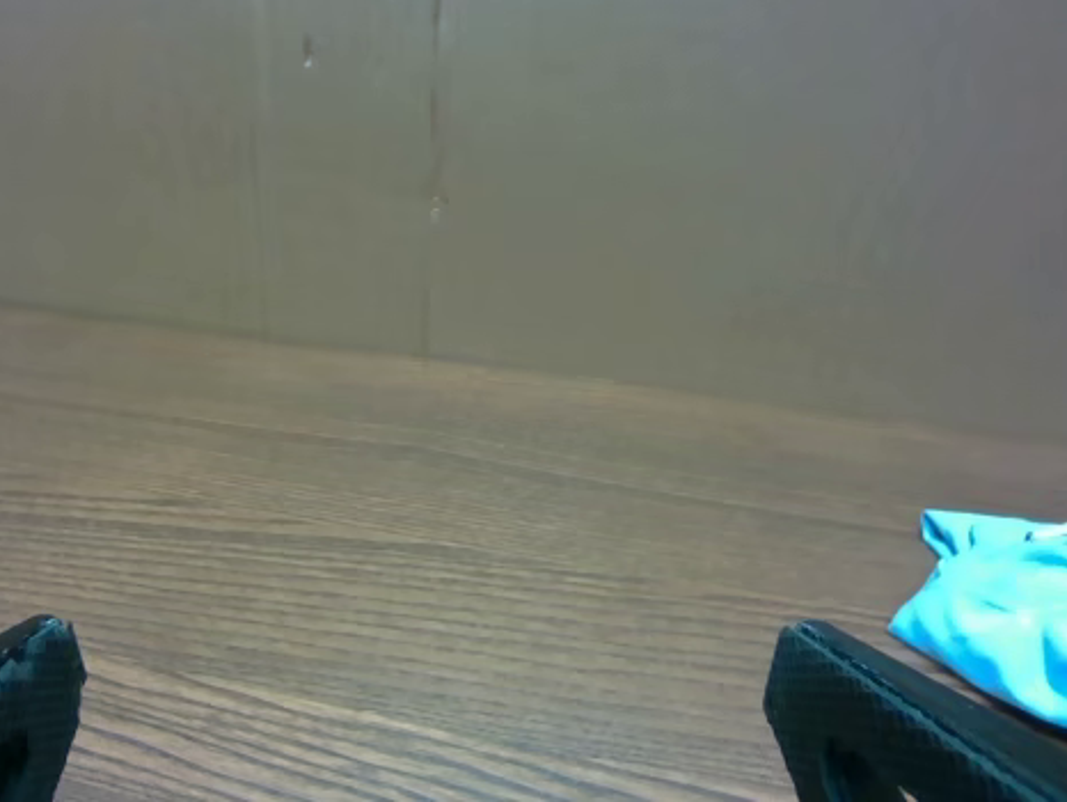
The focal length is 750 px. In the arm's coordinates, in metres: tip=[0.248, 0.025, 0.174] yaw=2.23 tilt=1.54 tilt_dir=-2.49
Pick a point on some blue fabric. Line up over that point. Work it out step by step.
Blue fabric: at (1033, 610)
Spot straight below the gripper: below the picture
Gap right in the picture ≈ 0.286 m
Gap up in the picture ≈ 0.188 m
Picture right, in the arm's axes = (cos(yaw), sin(yaw)) = (cos(2.23), sin(2.23)) = (-0.612, 0.790)
Picture up, in the arm's axes = (-sin(yaw), cos(yaw)) = (-0.790, -0.612)
Move = gap right × picture right + gap up × picture up = 0.286 × (-0.612, 0.790) + 0.188 × (-0.790, -0.612) = (-0.324, 0.111) m
Goal = tip + move = (0.248, 0.025) + (-0.324, 0.111) = (-0.076, 0.136) m
Distance to move = √((-0.324)² + 0.111²) = 0.342 m
Already lined up (within 0.02 m)? 0.342 ≥ 0.02, so no
